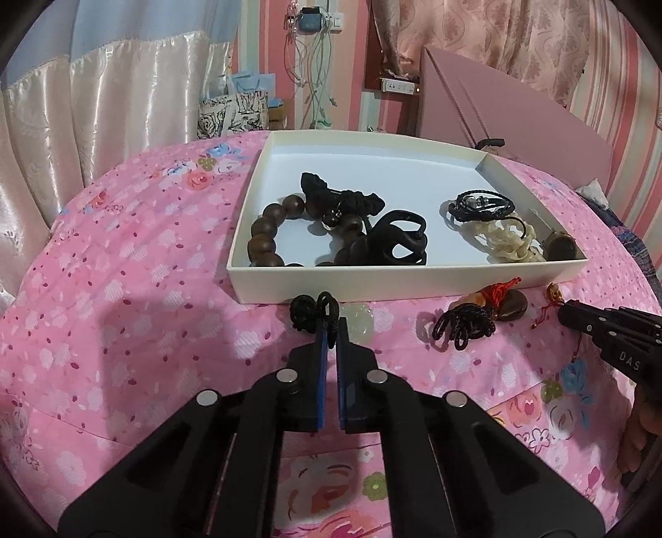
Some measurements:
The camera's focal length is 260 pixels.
Query: What's the depth of the spot at pixel <317, 106> in this frame?
Options: 0.934 metres | 0.647 metres
Result: 0.934 metres
Query: What distance is the spot at pixel <182, 226> from the camera at?
Options: 0.106 metres | 0.191 metres
Result: 0.191 metres
Query: What's the camera depth reading for the spot at pixel <170, 81>?
Options: 0.357 metres | 0.213 metres | 0.076 metres | 0.127 metres
Result: 0.357 metres
Query: Check which of the spot at pixel <261, 207> and the spot at pixel <291, 379> is farther from the camera.
Options: the spot at pixel <261, 207> | the spot at pixel <291, 379>
Result: the spot at pixel <261, 207>
Query: Under 0.6 metres from the camera, the spot at pixel <464, 182>?
Options: Yes | No
Result: Yes
Query: Let me check the distance from the spot at pixel <261, 207> to the spot at pixel <464, 182>.
Options: 0.522 metres | 0.257 metres
Result: 0.257 metres
Query: In this picture, how far from the camera is the spot at pixel <517, 242>?
Options: 0.744 metres | 0.088 metres | 0.365 metres | 0.179 metres
Result: 0.179 metres
